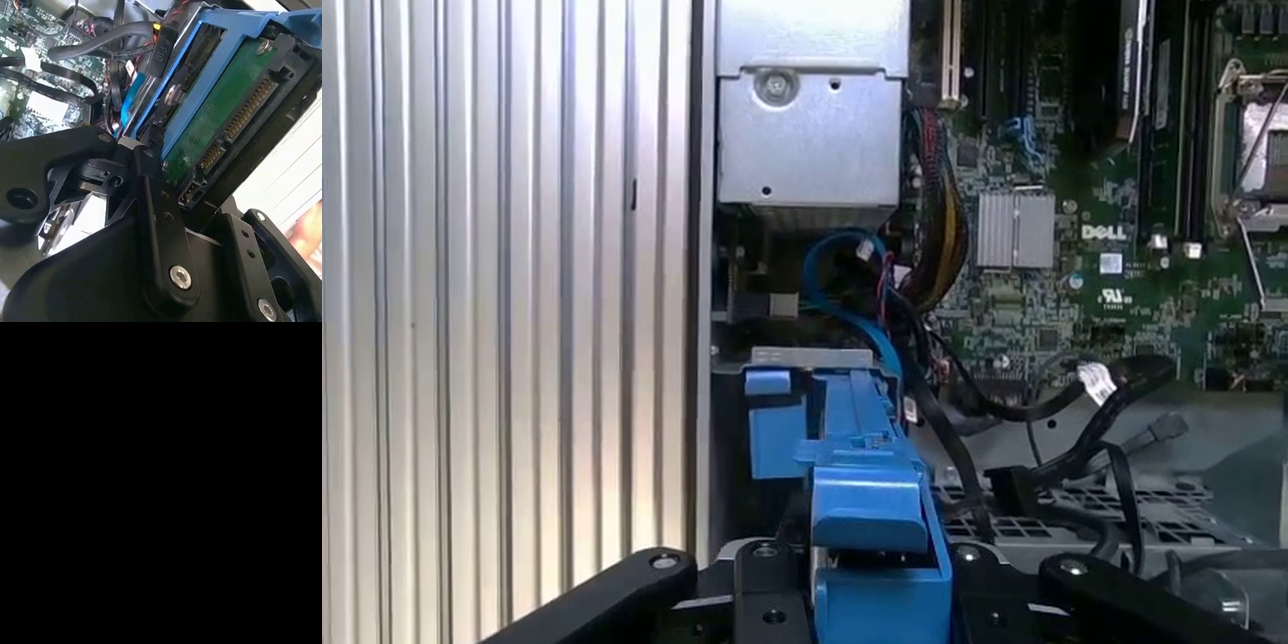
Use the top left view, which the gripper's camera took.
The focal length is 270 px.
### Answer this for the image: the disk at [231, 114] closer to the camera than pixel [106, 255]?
no

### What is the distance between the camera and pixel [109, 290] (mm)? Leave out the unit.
60

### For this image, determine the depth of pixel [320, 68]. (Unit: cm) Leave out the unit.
7.8

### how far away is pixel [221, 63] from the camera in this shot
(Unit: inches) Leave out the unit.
4.5

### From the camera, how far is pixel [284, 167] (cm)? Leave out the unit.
41.7

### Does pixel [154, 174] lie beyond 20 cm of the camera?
no

